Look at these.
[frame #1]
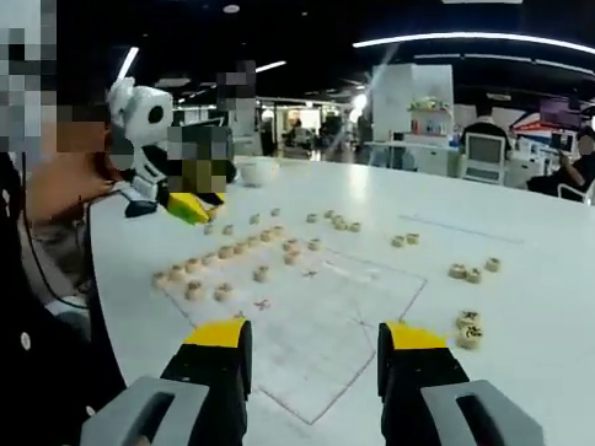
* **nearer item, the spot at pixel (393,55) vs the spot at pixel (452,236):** The spot at pixel (452,236)
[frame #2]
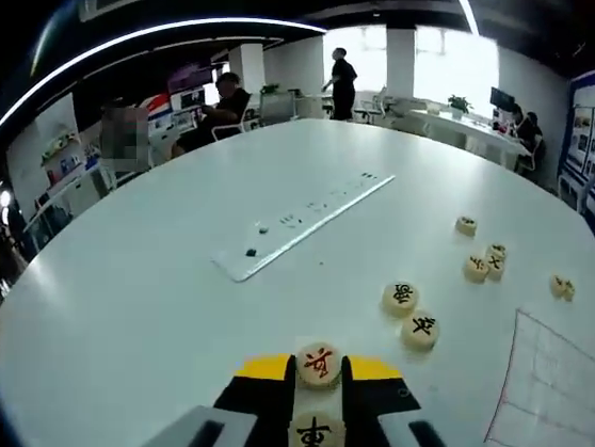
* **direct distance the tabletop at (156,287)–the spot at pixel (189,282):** 4 cm
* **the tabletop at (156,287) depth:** 19 cm
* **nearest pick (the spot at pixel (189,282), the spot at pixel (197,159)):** The spot at pixel (189,282)
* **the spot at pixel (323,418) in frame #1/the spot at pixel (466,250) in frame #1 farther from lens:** The spot at pixel (466,250) in frame #1
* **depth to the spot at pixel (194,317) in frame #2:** 16 cm
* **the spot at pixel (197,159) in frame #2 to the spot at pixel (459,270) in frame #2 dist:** 60 cm
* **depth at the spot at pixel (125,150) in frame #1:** 25 cm
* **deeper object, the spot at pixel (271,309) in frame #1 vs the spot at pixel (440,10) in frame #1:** The spot at pixel (440,10) in frame #1
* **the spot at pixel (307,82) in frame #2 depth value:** 479 cm
